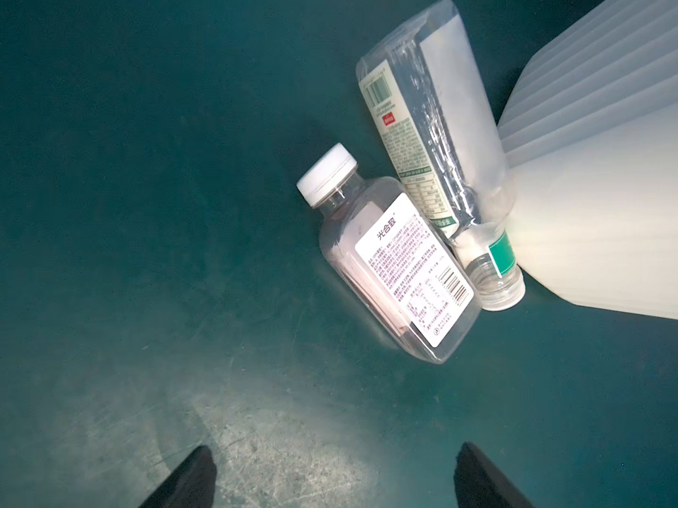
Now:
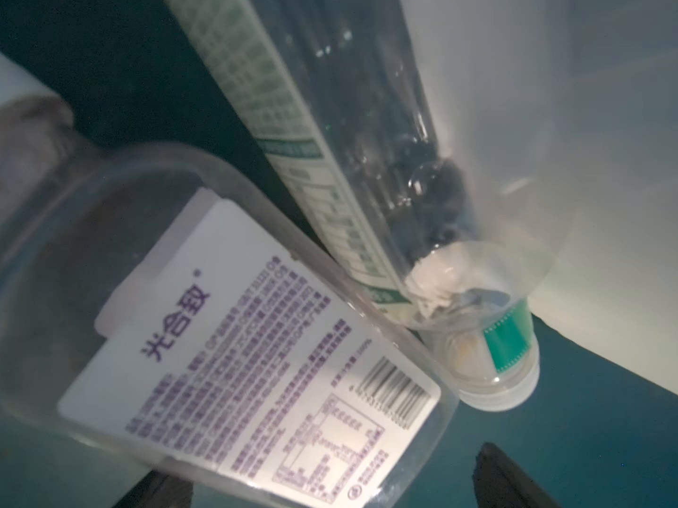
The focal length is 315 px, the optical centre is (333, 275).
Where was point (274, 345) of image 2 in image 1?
[410, 248]
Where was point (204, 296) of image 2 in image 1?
[394, 222]
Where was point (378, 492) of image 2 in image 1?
[446, 336]
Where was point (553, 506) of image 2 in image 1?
on the gripper
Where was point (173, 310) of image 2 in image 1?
[386, 223]
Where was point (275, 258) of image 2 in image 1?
[414, 214]
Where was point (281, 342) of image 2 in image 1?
[413, 247]
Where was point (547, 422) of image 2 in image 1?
[546, 387]
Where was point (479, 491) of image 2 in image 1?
on the gripper
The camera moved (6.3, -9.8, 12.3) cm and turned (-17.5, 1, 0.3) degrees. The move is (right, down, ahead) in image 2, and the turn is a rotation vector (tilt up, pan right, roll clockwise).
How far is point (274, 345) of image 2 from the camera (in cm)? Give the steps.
In image 1: (410, 248)
Lens distortion: small
Corrected for the turn = (410, 248) rotated by (17.5, -1, -0.3) degrees = (409, 145)
Parallax in y = 145 - 345 = -200 px
Pixels from centre = 145 - 275 = -130 px
Depth = (focal length × move down - pixels from centre × move ahead) / parallax = (315 × (-9.8) - (-130) × 12.3) / (-200) = (-3087 - (-1599)) / (-200) = -1488 / (-200) = 7.4 cm
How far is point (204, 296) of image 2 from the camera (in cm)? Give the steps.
In image 1: (394, 222)
Lens distortion: small
Corrected for the turn = (394, 222) rotated by (17.5, -1, -0.3) degrees = (394, 114)
Parallax in x = 394 - 204 = 190 px
Pixels from centre = 394 - 333 = 61 px
Depth = (focal length × move right - pixels from centre × move ahead) / parallax = (315 × 6.3 - 61 × 12.3) / 190 = (1984.5 - 750.3) / 190 = 1234.2 / 190 = 6.5 cm
